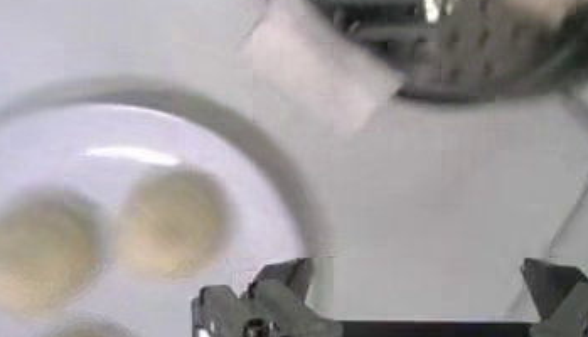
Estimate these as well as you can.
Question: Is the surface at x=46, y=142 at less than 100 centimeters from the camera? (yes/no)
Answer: Yes

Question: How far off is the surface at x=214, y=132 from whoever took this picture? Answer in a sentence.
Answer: It's roughly 47.3 centimeters from the lens.

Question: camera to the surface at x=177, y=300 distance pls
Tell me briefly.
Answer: 47.9 centimeters, roughly.

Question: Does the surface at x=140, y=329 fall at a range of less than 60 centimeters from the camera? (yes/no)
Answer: Yes

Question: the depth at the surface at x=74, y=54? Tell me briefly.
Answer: Approximately 46.4 centimeters.

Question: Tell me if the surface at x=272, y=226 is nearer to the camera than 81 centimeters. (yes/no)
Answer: Yes

